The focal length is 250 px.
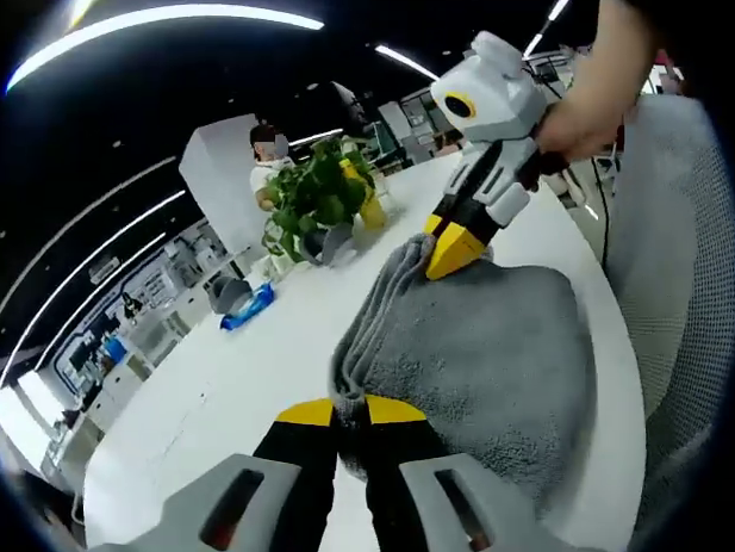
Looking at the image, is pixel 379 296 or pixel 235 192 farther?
pixel 235 192

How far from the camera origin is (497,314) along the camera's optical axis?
147mm

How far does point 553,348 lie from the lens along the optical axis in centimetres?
11.7

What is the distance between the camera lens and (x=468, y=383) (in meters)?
0.12

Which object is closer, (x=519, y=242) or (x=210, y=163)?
(x=519, y=242)

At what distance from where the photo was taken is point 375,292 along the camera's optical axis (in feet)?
0.58

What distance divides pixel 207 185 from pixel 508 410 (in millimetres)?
4023

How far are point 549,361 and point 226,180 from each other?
3608 millimetres

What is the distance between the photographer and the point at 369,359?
13.5cm

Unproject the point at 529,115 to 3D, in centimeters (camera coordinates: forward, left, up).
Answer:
(12.2, -11.5, 11.3)

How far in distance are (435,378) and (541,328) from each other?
3.07 inches

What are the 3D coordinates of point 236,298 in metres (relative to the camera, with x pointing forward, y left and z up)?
(0.568, 0.327, -0.055)

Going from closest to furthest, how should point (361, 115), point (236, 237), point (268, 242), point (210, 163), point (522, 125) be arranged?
point (522, 125), point (268, 242), point (361, 115), point (210, 163), point (236, 237)

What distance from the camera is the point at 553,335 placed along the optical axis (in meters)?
0.12

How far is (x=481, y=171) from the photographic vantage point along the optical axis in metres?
0.18

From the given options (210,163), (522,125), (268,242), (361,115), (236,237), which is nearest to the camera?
(522,125)

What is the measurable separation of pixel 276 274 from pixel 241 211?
275.7cm

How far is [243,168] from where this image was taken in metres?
2.99

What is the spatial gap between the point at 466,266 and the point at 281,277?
64.6 cm

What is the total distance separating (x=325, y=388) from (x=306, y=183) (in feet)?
1.60

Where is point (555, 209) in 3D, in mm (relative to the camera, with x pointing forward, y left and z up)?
(334, -326, 117)

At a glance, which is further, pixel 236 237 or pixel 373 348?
pixel 236 237

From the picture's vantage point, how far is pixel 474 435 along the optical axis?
0.298 ft
